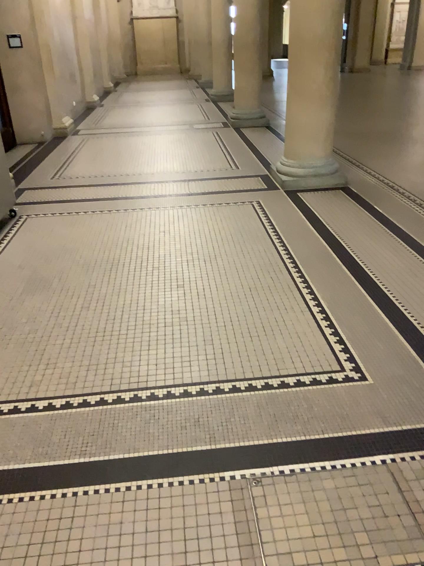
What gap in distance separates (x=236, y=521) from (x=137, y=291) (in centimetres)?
181

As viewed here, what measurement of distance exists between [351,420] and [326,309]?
0.93 meters

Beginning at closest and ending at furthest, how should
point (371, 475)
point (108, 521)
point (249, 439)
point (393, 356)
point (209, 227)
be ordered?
point (108, 521) < point (371, 475) < point (249, 439) < point (393, 356) < point (209, 227)

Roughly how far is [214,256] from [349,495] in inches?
86.1

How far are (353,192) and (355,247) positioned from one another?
149 cm

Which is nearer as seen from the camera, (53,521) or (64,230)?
(53,521)

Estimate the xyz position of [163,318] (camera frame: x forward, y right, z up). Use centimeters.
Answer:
(285, -29, -25)

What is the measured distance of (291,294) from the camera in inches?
120

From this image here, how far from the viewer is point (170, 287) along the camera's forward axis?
10.5 feet

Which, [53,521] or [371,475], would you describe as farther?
[371,475]

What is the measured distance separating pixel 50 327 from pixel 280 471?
1.65 m

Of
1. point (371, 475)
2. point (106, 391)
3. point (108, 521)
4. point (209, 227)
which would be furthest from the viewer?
point (209, 227)

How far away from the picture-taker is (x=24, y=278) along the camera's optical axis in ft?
11.2

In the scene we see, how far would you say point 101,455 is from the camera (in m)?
1.91

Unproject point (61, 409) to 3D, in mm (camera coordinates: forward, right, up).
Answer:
(2166, -690, -611)

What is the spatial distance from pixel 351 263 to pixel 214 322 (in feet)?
4.04

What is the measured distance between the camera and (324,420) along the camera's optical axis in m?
2.03

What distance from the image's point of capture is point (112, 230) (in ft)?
13.8

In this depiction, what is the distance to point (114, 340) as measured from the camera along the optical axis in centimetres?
265

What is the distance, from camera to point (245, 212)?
14.7 feet

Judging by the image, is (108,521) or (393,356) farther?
(393,356)

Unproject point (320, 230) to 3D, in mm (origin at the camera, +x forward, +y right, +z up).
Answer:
(4008, 934, 401)

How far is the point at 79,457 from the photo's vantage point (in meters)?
1.90
